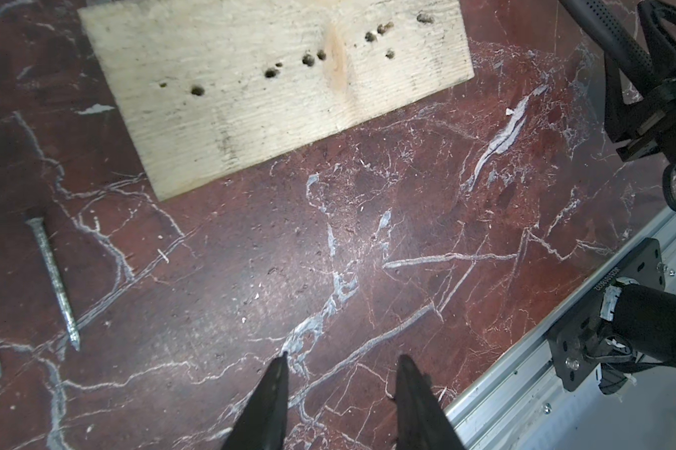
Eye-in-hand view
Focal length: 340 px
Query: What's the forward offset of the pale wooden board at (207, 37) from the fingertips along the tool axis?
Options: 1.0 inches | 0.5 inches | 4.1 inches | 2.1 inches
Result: 4.1 inches
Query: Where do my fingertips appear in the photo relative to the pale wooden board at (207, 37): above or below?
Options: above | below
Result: below
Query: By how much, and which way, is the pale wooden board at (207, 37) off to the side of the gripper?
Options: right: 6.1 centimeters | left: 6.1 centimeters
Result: left: 6.1 centimeters
